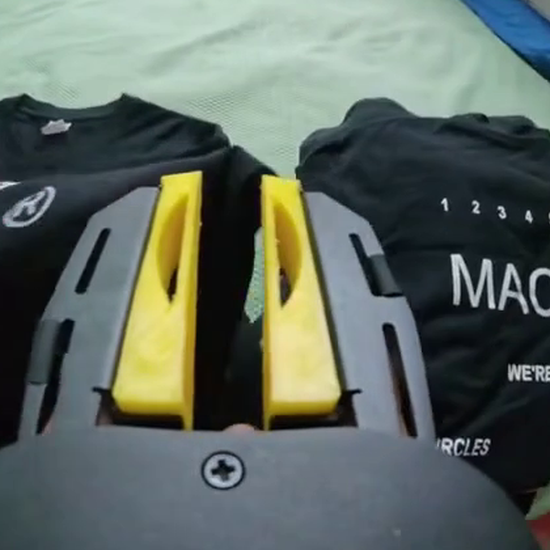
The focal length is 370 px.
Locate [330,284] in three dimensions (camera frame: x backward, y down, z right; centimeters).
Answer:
(-8.4, 0.2, 1.3)

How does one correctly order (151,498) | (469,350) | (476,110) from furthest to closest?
(476,110), (469,350), (151,498)

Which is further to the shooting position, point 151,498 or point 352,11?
point 352,11

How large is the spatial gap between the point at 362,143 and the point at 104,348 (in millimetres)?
287

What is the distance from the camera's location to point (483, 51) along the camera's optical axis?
69.4cm

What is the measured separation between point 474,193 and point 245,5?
2.125 feet

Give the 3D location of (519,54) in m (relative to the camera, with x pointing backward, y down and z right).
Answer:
(-0.730, -0.531, 0.669)

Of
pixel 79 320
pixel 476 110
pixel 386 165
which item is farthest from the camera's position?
pixel 476 110

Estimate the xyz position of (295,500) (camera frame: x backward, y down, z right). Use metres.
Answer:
(-0.050, 0.034, 0.004)

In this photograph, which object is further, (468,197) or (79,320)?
(468,197)

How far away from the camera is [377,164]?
0.28 m

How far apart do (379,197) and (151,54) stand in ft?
1.48

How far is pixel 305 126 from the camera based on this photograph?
17.93 inches

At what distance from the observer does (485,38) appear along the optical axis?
74.3 cm

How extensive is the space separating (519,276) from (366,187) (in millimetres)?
139

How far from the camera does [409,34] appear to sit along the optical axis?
0.66 metres

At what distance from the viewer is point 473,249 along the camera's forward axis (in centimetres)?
24.8

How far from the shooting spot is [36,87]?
412 mm

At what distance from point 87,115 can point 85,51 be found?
0.19 metres

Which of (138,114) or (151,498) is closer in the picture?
(151,498)

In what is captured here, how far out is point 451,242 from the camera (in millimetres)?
250

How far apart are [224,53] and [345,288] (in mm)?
570

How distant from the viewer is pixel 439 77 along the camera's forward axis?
0.59m
